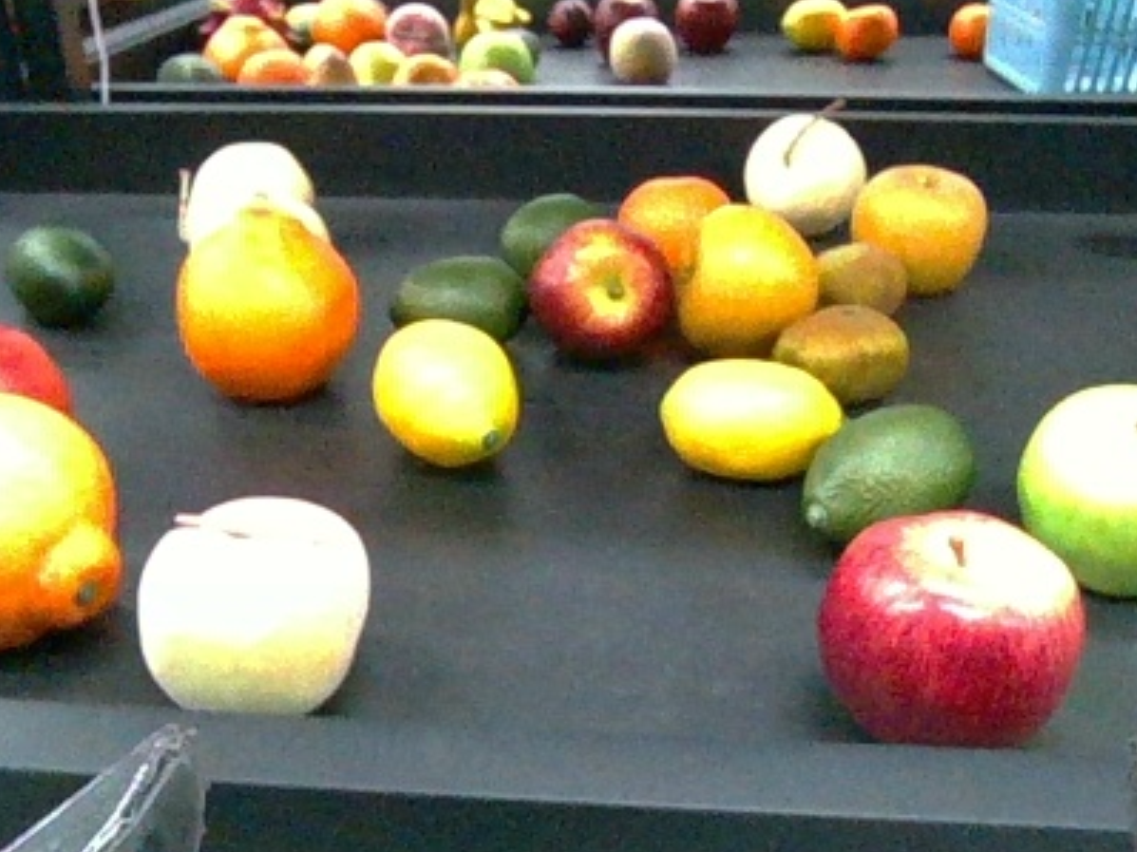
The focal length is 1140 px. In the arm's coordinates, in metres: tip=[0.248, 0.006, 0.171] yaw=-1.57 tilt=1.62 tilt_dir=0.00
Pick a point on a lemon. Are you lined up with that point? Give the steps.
Lemon: pixel (750, 420)
Spot straight below the gripper: below the picture
Error right in the picture: about 0.072 m
Error up in the picture: about 0.407 m
Picture right, in the arm's axes = (cos(yaw), sin(yaw)) = (cos(-1.57), sin(-1.57)) = (0.001, -1.000)
Picture up, in the arm's axes = (-sin(yaw), cos(yaw)) = (1.000, 0.001)
Move = error right * picture right + error up * picture up = 0.072 * (0.001, -1.000) + 0.407 * (1.000, 0.001) = (0.407, -0.072) m
Goal = tip + move = (0.248, 0.006) + (0.407, -0.072) = (0.655, -0.066) m
Length of the move = sqrt(0.407^2 + (-0.072)^2) = 0.413 m
Lined up (within 0.02 m)? 0.413 >= 0.02, so no
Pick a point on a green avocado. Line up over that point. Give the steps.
Green avocado: pixel (887, 468)
Spot straight below the gripper: below the picture
Error right in the picture: about 0.122 m
Error up in the picture: about 0.354 m
Picture right, in the arm's axes = (cos(yaw), sin(yaw)) = (cos(-1.57), sin(-1.57)) = (0.001, -1.000)
Picture up, in the arm's axes = (-sin(yaw), cos(yaw)) = (1.000, 0.001)
Move = error right * picture right + error up * picture up = 0.122 * (0.001, -1.000) + 0.354 * (1.000, 0.001) = (0.354, -0.122) m
Goal = tip + move = (0.248, 0.006) + (0.354, -0.122) = (0.602, -0.116) m
Length of the move = sqrt(0.354^2 + (-0.122)^2) = 0.374 m
Lined up before moving (within 0.02 m)? 0.374 >= 0.02, so no
